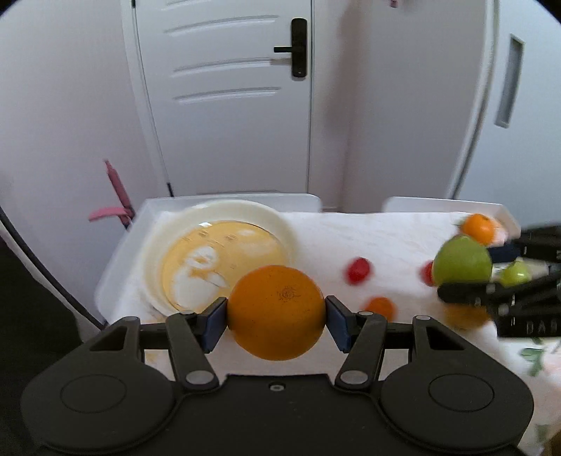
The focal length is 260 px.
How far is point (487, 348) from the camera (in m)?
0.220
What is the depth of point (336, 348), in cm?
24.8
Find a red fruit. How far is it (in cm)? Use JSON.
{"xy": [358, 269], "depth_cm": 29.5}
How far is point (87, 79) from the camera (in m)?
0.614
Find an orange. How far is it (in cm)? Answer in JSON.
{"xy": [276, 312], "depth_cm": 12.4}
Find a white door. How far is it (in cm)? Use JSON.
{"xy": [231, 98], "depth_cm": 104.0}
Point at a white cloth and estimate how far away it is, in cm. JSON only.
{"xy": [333, 239], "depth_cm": 36.2}
